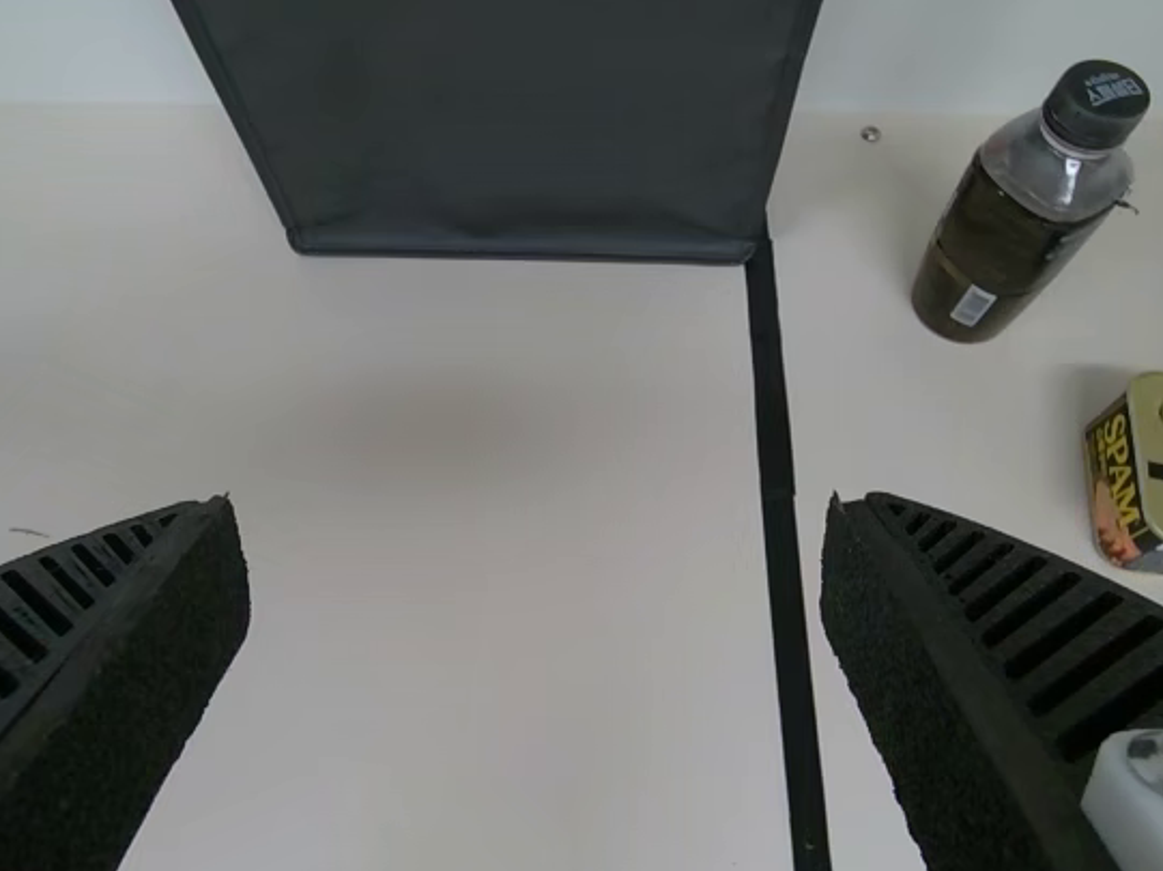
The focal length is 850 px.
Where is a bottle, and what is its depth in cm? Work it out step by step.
Position in the image: (1045, 181)
Edges: (923, 319), (1137, 75)
Span in the image = sqrt((1137 - 923)^2 + (319 - 75)^2) = 325 px
Physical span: about 16.4 cm
Depth = focal length * physical span / span in the image = 850 * 16.4 / 325 = 42.9 cm
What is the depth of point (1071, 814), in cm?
6.3
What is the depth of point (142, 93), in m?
0.590
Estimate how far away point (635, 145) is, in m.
0.459
